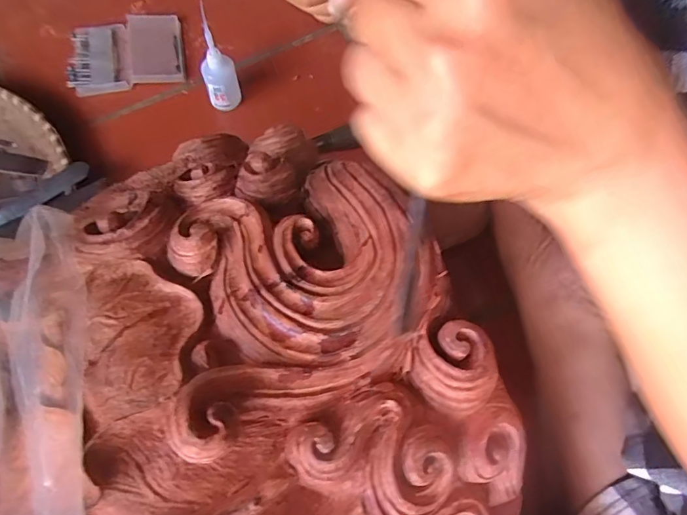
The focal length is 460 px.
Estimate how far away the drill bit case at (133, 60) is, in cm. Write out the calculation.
Opposite edges: (66, 64), (184, 46)
Real size ≈ 14.5 cm
Size in the image = √((184 − 66)² + (64 − 46)²) = 119 px
Depth = focal length × real size / size in the image = 460 × 14.5 / 119 = 56.1 cm
